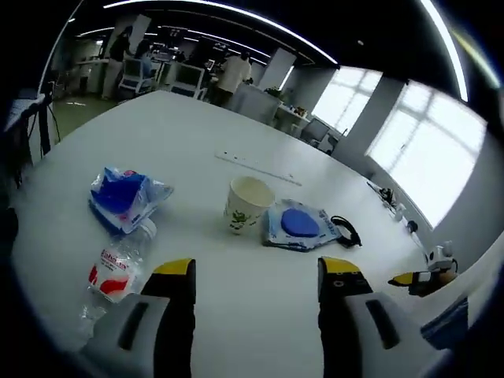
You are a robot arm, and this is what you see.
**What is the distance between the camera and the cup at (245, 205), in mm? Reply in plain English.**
In camera coordinates, the cup at (245, 205) has a depth of 227 millimetres.

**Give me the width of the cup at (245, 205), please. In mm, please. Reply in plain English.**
The physical width of the cup at (245, 205) comes out to 61 millimetres.

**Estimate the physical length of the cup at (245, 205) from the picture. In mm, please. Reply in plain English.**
Measured along its longest side, the cup at (245, 205) is about 87 millimetres.

